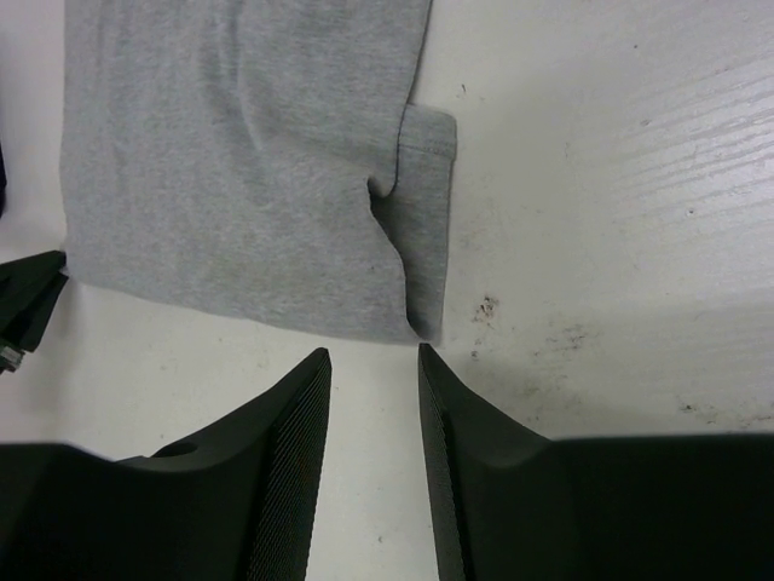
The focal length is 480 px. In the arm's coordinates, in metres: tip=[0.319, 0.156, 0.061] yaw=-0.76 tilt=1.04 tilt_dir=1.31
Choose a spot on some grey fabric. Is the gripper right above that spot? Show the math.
Grey fabric: at (232, 126)
Spot straight below the gripper: (449, 343)
Offset right in the image ≈ -0.132 m
Offset up in the image ≈ 0.111 m
Image right, in the arm's axes = (cos(yaw), sin(yaw)) = (cos(-0.76), sin(-0.76)) = (0.725, -0.689)
Image up, in the arm's axes = (-sin(yaw), cos(yaw)) = (0.689, 0.725)
Move = offset right * image right + offset up * image up = -0.132 * (0.725, -0.689) + 0.111 * (0.689, 0.725) = (-0.019, 0.171) m
Goal = tip + move = (0.319, 0.156) + (-0.019, 0.171) = (0.300, 0.327) m
Length of the move = sqrt((-0.019)^2 + 0.171^2) = 0.172 m
Lined up (within 0.02 m)? 0.172 >= 0.02, so no
